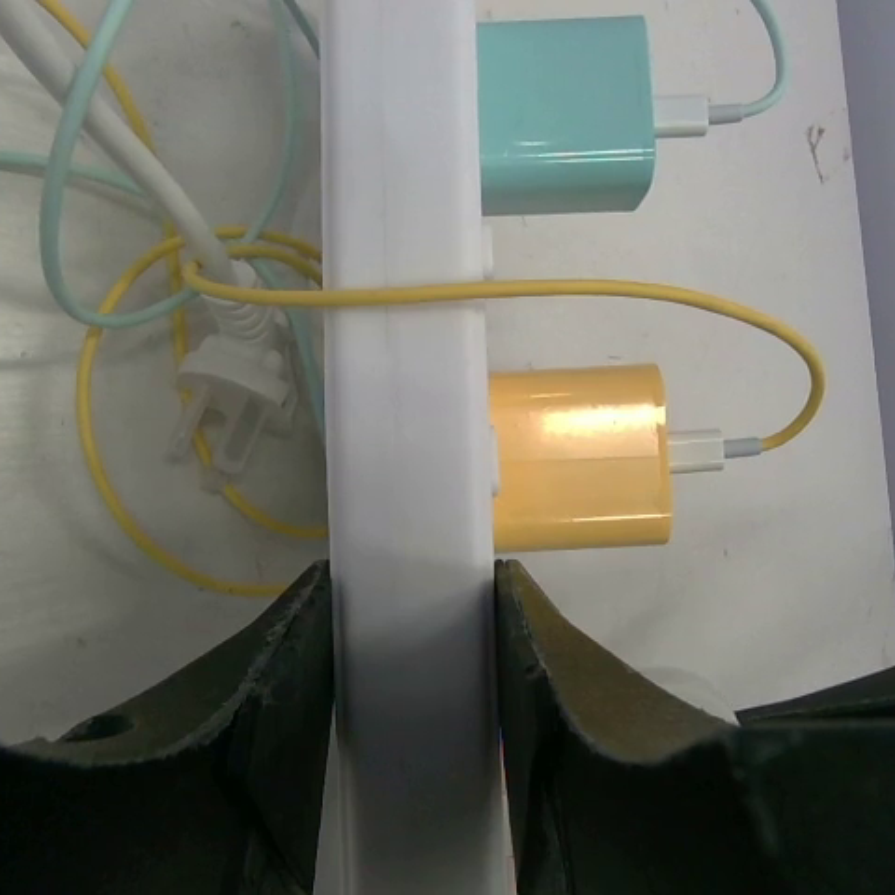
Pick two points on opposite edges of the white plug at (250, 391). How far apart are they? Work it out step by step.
Real span ≈ 3.6 cm
Endpoints: (178, 379), (298, 399)
Span in pixels = √((298 − 178)² + (399 − 379)²) = 122 px
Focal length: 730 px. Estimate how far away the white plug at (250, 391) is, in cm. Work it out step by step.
Depth = focal length × real span / span in pixels = 730 × 3.6 / 122 = 21.5 cm
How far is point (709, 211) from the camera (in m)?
0.427
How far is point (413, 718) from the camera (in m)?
0.128
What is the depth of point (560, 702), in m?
0.077
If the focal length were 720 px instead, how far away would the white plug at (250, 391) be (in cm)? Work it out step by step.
Depth = focal length × real span / span in pixels = 720 × 3.6 / 122 = 21.2 cm
